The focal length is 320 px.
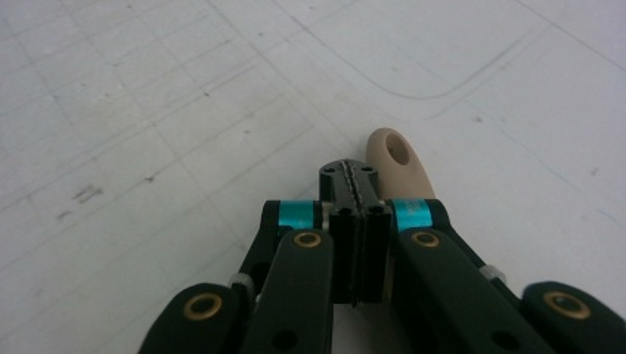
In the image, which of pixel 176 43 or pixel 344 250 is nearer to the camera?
pixel 344 250

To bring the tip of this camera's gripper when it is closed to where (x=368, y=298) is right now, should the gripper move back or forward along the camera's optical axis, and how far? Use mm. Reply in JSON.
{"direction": "back", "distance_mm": 35}

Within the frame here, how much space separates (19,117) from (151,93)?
0.048m

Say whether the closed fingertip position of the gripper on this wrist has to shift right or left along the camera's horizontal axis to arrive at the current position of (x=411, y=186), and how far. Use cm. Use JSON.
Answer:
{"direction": "right", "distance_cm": 1.9}

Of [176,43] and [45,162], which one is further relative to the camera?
[176,43]

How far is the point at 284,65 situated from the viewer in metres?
0.139

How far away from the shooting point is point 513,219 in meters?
0.113

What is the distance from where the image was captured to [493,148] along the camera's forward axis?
126 millimetres

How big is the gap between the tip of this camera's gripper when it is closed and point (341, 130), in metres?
0.028

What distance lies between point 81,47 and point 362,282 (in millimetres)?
151

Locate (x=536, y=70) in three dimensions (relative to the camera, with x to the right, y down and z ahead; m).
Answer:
(0.102, -0.048, 0.145)

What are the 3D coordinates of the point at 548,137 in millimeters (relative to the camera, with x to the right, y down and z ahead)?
(96, -16, 129)

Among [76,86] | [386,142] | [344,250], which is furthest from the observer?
[76,86]

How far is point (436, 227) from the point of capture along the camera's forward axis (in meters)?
0.074

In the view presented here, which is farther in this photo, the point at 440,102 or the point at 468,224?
the point at 440,102

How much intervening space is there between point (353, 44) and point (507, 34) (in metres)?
0.076

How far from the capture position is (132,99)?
127 millimetres

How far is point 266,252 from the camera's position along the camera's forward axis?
0.238 ft

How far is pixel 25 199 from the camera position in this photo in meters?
0.108

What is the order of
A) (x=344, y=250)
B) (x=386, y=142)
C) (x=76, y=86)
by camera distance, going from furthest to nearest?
(x=76, y=86), (x=386, y=142), (x=344, y=250)

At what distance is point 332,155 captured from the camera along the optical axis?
0.121 metres

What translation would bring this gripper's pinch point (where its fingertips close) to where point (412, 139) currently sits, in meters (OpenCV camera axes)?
(0.030, -0.021, 0.013)

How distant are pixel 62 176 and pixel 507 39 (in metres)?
0.197

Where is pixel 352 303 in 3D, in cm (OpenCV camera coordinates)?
(1.0, 3.1, 7.8)

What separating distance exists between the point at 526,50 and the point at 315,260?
15.3 cm

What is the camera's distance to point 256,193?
11.3 cm
